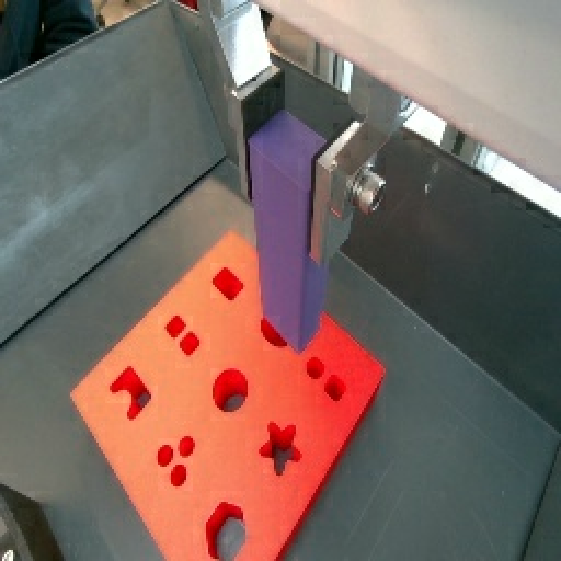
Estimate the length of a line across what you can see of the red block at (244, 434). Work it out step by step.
True span ≈ 22.8 cm
Edge pixels: (132, 330), (312, 497)
Span in pixels = √((312 - 132)² + (497 - 330)²) = 246 px
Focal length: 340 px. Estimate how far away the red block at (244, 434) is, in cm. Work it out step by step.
Distance from the camera = focal length · true span / span in pixels = 340 · 22.8 / 246 = 31.5 cm
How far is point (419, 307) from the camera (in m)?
0.426
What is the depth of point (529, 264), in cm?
32.2
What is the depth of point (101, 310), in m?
0.450
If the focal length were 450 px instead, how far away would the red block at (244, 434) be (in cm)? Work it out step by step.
Distance from the camera = focal length · true span / span in pixels = 450 · 22.8 / 246 = 41.7 cm
